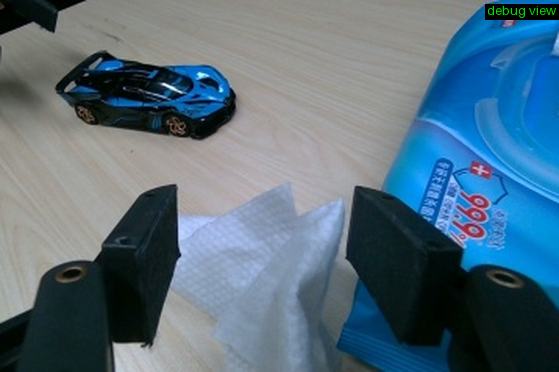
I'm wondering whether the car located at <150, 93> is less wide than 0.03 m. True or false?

False.

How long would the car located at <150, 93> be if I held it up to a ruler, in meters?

0.155

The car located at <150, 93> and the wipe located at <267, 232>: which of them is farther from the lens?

car

